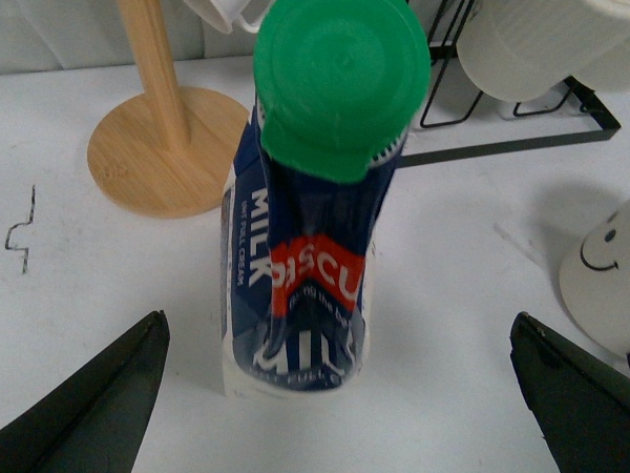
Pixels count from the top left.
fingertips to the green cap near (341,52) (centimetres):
6.1
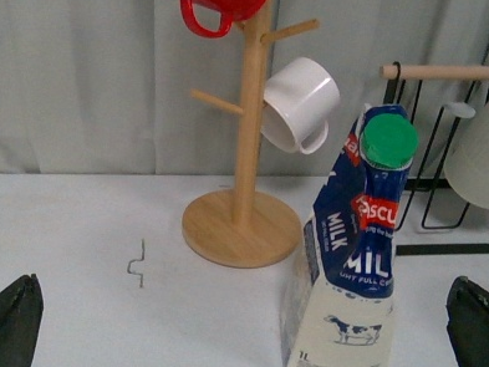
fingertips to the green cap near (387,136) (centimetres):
21.0
